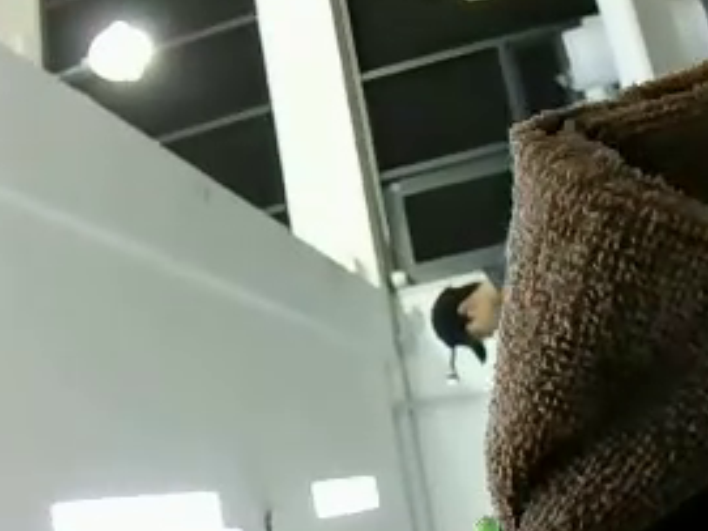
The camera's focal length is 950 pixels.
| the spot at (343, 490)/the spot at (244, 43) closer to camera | The spot at (343, 490). |
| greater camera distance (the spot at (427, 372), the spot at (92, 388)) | The spot at (427, 372). |
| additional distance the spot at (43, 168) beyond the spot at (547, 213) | 2.8 metres. |
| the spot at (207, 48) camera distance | 6.0 metres. |
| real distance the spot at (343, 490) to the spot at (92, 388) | 2.2 metres. |
